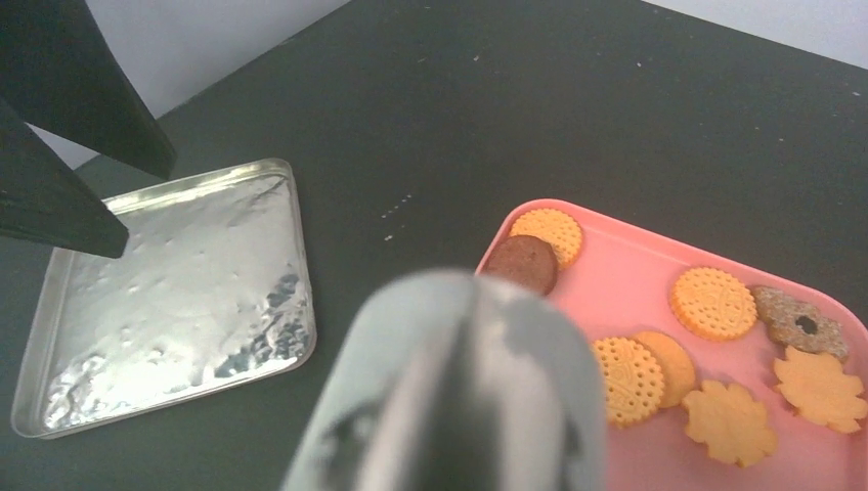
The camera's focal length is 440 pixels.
If this photo were rotated 90 degrees clockwise, would the orange cookie located at x=712, y=302 be below or above the dark brown cookie located at x=522, y=260?
a: below
b: above
a
Nudge the dark brown cookie located at x=522, y=260 a little leftward in the picture: are the orange cookie located at x=712, y=302 and the dark brown cookie located at x=522, y=260 then further apart or closer together?
a: closer together
b: further apart
b
